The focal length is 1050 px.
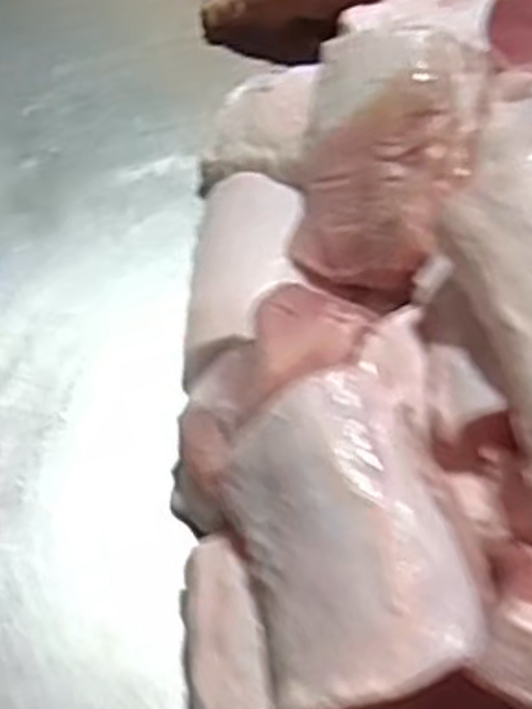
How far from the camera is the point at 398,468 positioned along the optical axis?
0.55 metres

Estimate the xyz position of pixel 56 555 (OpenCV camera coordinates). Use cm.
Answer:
(-13.2, 12.6, 67.1)

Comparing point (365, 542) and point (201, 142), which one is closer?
point (365, 542)

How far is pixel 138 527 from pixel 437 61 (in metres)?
0.36

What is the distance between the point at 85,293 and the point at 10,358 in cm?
7.2

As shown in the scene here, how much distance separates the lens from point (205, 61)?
2.874 ft

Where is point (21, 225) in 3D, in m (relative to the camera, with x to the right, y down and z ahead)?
(-0.182, -0.096, 0.787)

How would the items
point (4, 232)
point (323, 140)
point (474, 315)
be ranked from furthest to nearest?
point (4, 232), point (323, 140), point (474, 315)

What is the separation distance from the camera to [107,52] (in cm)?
89.2

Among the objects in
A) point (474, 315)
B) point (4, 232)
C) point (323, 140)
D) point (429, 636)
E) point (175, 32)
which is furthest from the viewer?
point (175, 32)

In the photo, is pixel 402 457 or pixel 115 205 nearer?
pixel 402 457

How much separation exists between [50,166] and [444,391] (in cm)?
39.0

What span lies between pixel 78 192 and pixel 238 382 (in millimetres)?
255

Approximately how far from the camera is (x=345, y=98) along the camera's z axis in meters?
0.69

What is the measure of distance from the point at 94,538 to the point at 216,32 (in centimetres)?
44.6

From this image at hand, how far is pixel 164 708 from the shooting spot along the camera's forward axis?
62.5 centimetres

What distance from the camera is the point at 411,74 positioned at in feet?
2.21

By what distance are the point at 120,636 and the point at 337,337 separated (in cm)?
22.4

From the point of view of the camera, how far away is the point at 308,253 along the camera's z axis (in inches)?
27.66

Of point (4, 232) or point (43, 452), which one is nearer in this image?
point (43, 452)

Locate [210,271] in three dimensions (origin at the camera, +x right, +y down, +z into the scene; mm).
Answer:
(-38, -58, 730)

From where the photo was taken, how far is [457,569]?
0.53 metres

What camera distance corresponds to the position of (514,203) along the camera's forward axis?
0.55m
